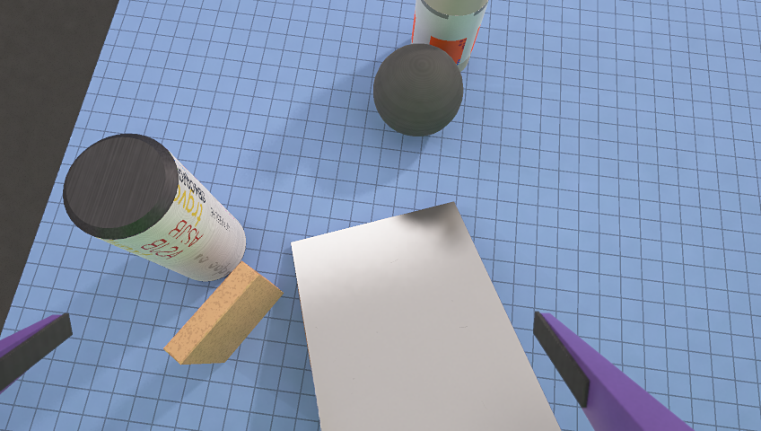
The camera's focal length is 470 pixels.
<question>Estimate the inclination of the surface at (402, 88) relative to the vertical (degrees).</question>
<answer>around 53 deg</answer>
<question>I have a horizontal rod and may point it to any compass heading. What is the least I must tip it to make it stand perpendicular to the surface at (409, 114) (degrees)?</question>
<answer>around 28 deg</answer>
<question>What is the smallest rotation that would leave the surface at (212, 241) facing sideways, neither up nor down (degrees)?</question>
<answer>around 0 deg</answer>
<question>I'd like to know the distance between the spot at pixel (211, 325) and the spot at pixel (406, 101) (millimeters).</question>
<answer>around 188 mm</answer>
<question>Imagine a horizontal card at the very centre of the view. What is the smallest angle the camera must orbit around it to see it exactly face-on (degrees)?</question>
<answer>around 17 deg</answer>
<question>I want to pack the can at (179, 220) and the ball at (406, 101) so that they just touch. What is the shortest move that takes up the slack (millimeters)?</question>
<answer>around 128 mm</answer>
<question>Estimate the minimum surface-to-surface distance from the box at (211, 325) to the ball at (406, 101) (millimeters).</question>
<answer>around 140 mm</answer>
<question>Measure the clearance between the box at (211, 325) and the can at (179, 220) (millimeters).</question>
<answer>around 25 mm</answer>
